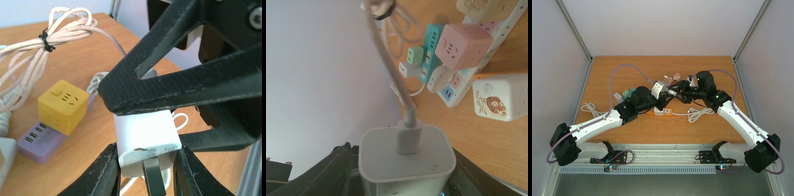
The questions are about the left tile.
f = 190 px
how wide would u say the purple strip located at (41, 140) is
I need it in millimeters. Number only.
55

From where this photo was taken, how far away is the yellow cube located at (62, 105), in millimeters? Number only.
288

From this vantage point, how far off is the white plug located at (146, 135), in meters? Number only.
0.078

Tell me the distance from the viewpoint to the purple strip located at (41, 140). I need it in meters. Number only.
0.300

